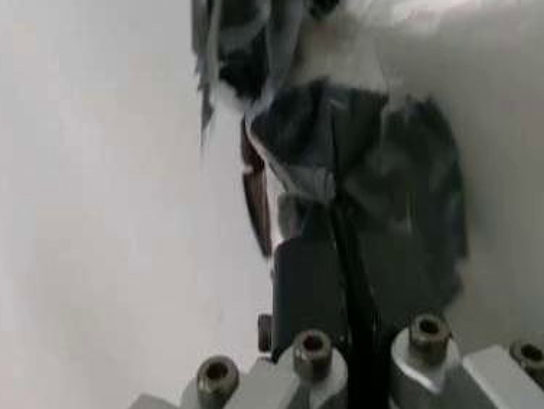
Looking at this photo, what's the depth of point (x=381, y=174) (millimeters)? 134 mm
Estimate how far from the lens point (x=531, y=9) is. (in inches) 4.7 in
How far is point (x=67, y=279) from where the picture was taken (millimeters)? 362 mm
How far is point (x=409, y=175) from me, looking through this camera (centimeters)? 13.7 cm
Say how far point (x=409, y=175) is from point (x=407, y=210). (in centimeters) 0.8 cm
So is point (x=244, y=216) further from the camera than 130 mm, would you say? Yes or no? yes
